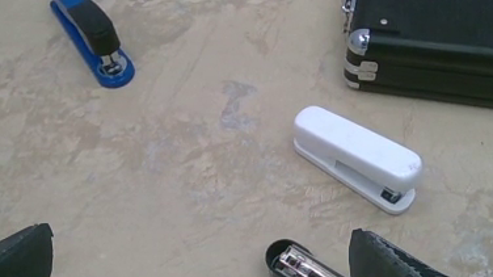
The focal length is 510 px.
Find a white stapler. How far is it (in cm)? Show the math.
Position in the image: (370, 163)
Endpoints: (295, 123), (414, 190)
Size in the image = √((414 - 295)² + (190 - 123)²) = 137 px
Physical size ≈ 10.2 cm
Distance = focal length × physical size / size in the image = 510 × 10.2 / 137 = 38.0 cm
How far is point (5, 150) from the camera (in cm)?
45.7
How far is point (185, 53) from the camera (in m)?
0.505
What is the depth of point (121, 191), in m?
0.423
